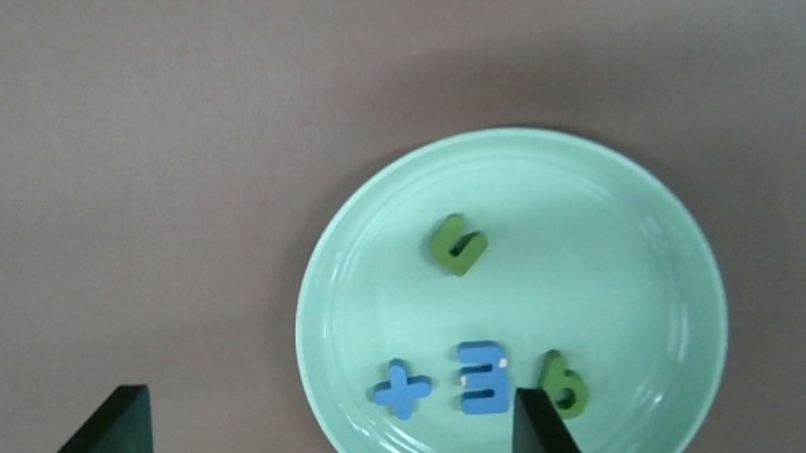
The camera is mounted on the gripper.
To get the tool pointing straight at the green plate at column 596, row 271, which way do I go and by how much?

right by 0.122 m, up by 0.010 m

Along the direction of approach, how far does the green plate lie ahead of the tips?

0.141 m

